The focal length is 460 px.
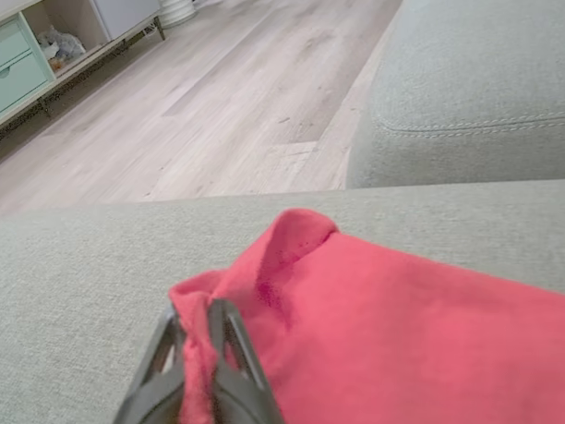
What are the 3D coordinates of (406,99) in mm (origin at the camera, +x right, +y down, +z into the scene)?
(114, -104, 478)

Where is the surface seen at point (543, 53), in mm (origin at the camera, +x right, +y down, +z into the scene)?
(215, -131, 444)

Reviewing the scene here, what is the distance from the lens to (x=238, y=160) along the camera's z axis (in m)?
1.25

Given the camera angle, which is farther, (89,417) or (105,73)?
(105,73)

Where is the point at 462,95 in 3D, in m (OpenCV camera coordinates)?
(0.153, -0.098, 0.445)

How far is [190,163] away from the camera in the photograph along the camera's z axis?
1311 millimetres

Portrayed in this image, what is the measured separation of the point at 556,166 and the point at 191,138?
3.943 feet

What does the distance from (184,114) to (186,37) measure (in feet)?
4.16

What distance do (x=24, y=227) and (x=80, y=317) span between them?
23.3 centimetres

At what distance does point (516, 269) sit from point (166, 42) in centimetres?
287.5

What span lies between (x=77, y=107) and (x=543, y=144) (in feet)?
7.41

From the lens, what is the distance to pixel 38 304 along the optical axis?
11.18 inches

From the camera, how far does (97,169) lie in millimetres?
1494

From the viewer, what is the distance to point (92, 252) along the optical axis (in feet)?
1.09

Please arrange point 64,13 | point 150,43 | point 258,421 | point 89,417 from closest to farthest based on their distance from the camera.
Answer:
point 258,421 < point 89,417 < point 64,13 < point 150,43

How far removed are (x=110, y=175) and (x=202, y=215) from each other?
117.7cm

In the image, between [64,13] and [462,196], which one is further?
[64,13]

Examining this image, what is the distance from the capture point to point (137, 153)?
59.27 inches

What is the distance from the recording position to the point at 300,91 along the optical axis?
1.52m

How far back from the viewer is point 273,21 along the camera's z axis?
7.821ft

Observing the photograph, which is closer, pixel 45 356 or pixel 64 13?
pixel 45 356

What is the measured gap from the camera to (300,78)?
5.311 ft

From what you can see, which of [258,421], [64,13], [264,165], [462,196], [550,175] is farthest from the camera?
[64,13]
